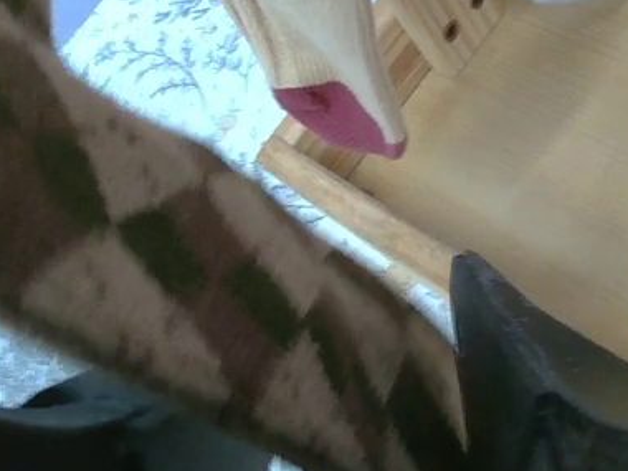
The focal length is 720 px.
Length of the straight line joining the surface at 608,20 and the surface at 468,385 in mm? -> ~267 millimetres
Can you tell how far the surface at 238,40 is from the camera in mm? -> ~478 millimetres
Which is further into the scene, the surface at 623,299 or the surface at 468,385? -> The surface at 623,299
